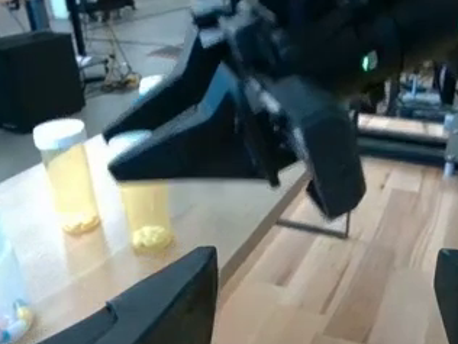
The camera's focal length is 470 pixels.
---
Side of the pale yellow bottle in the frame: left.
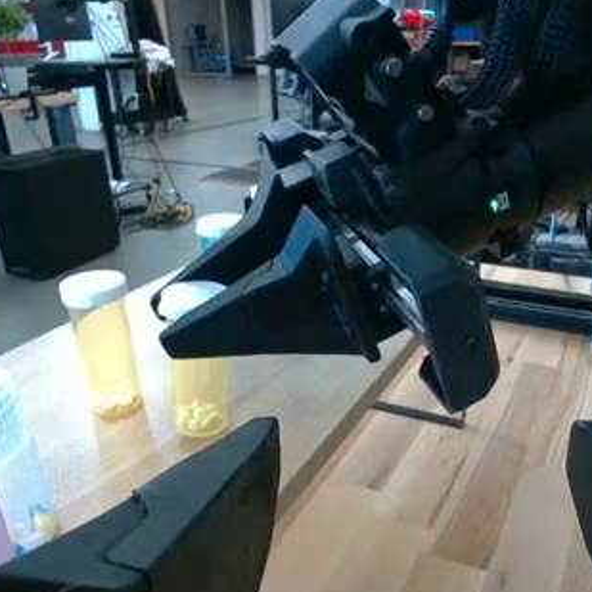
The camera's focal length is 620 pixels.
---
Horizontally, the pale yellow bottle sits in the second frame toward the left.
